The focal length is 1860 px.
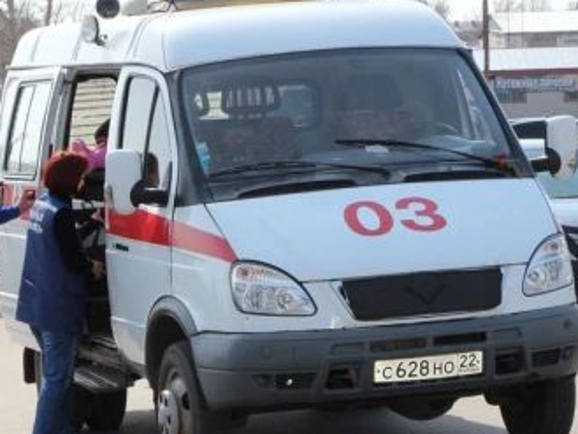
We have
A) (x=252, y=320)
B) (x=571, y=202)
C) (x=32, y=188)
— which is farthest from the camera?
(x=571, y=202)

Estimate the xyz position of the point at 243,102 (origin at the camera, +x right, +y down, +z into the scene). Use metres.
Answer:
(-0.23, -0.58, 9.53)

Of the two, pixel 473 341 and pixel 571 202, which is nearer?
pixel 473 341

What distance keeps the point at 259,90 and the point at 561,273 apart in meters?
1.79

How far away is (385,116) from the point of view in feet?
31.5

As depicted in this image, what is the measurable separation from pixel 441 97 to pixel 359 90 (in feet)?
1.57

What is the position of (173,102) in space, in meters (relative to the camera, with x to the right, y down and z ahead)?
(-0.60, -0.59, 9.61)

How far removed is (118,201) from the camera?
378 inches

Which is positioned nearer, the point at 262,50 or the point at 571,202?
the point at 262,50

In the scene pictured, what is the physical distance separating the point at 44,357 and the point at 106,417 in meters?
1.39

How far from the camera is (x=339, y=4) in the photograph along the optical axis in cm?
1014

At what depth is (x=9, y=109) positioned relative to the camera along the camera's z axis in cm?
1250

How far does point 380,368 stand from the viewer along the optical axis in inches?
345

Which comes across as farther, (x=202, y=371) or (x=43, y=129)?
(x=43, y=129)

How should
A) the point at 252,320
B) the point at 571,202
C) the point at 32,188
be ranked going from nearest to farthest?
the point at 252,320
the point at 32,188
the point at 571,202

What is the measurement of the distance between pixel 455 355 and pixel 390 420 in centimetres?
264

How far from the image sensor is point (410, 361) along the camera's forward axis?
8795 millimetres

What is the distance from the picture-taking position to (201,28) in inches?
386

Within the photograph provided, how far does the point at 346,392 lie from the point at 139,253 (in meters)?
1.58

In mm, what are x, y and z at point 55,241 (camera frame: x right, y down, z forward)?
(-1276, 134, 10149)

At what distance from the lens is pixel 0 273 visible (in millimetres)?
12234

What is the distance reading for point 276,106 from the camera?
31.1ft

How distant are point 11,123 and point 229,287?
407 centimetres
